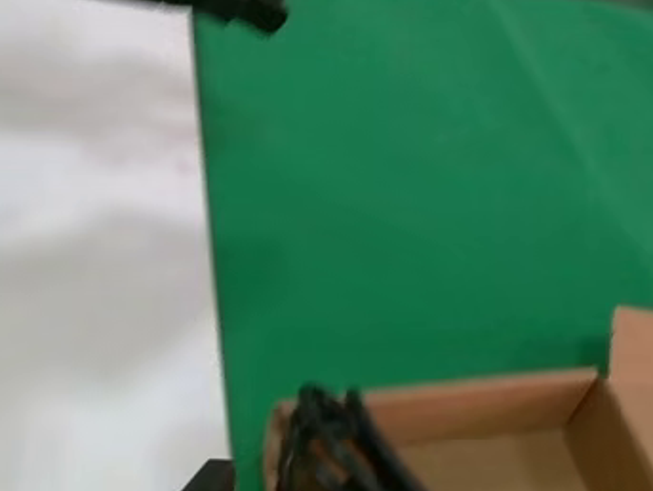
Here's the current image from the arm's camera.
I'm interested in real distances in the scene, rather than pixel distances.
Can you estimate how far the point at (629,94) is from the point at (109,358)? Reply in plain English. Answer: About 51.9 centimeters.
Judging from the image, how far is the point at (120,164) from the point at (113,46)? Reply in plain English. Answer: ~12.2 centimeters
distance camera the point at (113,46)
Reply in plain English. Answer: 56.3 centimeters or so.
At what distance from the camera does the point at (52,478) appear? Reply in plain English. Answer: I'd estimate 36.1 centimeters.
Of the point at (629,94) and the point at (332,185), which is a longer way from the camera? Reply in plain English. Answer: The point at (629,94) is further away.
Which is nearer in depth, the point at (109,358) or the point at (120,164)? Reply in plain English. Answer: The point at (109,358), it seems.
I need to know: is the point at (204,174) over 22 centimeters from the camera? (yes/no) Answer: Yes
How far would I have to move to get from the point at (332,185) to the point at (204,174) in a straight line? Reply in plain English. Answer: Close to 8.4 centimeters.
